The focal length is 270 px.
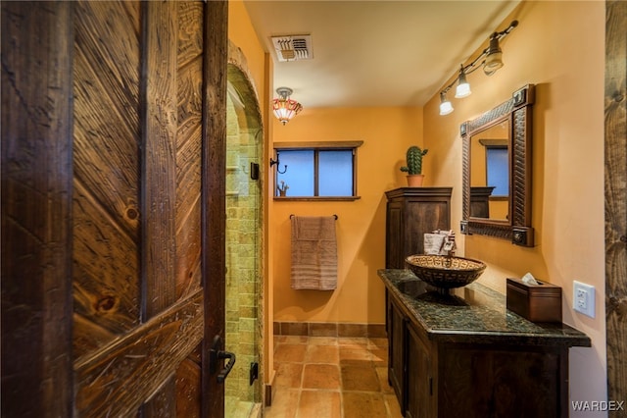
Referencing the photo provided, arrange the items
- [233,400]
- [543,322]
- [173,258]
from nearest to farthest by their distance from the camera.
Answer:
[173,258], [543,322], [233,400]

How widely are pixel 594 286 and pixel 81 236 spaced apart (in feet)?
5.30

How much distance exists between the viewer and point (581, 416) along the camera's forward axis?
1075mm

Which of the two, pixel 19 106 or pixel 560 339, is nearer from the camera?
pixel 19 106

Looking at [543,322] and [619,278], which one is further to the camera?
[543,322]

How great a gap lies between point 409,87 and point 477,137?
3.16 feet

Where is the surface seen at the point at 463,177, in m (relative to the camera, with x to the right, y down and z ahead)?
(1.19, -0.25, 2.11)

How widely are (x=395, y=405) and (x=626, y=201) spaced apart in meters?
1.87

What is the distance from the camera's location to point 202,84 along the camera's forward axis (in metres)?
0.76

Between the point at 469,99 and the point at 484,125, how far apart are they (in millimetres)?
357

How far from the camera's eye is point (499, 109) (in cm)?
165

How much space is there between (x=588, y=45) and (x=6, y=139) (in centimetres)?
177

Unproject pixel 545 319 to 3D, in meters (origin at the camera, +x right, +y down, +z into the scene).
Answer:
(1.04, 0.49, 1.20)

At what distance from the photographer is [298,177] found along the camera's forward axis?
3.17m

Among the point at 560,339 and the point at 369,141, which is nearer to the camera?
the point at 560,339

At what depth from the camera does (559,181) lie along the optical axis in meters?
1.24

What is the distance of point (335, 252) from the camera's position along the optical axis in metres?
2.94

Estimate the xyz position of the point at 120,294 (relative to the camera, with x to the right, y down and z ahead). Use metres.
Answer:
(-0.35, 0.15, 0.48)

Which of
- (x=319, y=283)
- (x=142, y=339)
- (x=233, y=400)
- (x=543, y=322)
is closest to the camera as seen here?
(x=142, y=339)

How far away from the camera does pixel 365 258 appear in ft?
9.96

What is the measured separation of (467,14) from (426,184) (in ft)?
5.39

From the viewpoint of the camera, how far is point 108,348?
440 millimetres

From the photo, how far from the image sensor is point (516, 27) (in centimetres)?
154
